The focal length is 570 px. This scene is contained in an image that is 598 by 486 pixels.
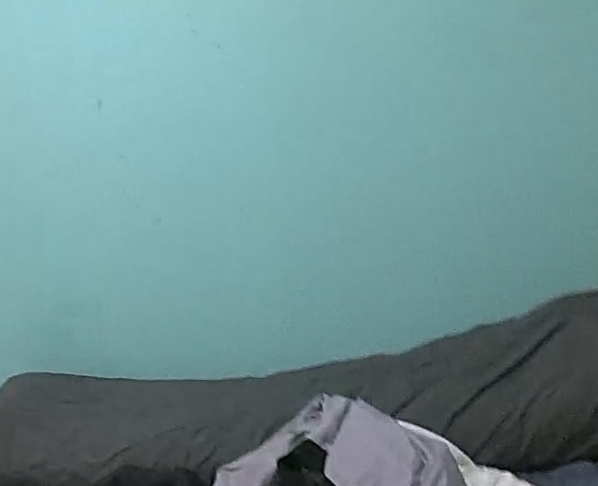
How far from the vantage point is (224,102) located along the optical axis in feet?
4.44

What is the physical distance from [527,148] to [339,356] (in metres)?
0.68

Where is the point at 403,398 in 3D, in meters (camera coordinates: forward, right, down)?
(1.090, 0.215, 0.300)

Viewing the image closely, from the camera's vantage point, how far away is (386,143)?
1303mm

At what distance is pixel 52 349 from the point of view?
1.46 m

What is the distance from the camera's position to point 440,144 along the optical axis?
1.28 m

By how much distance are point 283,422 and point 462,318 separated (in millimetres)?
499

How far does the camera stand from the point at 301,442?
3.065 feet

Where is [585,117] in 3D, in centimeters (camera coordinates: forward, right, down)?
(122.1, 69.0, -33.1)

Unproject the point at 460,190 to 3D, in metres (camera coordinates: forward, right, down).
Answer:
(1.284, 0.374, -0.133)

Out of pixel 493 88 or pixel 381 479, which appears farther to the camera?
pixel 493 88

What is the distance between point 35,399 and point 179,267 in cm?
49.2

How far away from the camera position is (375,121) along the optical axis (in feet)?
4.27

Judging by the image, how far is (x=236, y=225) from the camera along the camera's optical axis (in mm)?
1368

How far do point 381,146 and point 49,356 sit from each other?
1.05 meters

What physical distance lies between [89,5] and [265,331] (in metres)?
1.00

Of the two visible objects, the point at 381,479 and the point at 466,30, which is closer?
the point at 381,479

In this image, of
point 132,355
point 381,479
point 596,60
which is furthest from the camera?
point 132,355

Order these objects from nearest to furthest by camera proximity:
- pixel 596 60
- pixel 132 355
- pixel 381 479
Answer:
pixel 381 479 → pixel 596 60 → pixel 132 355

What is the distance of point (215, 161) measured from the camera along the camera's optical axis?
1.37m

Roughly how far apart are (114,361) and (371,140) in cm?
87.2

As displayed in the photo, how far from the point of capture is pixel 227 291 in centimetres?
137.8

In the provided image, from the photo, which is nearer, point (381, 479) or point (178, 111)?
point (381, 479)
